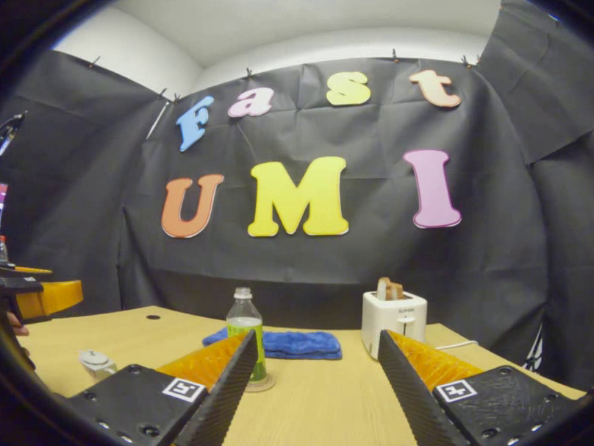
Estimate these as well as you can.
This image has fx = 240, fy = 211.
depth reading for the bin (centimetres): No bin in this image.
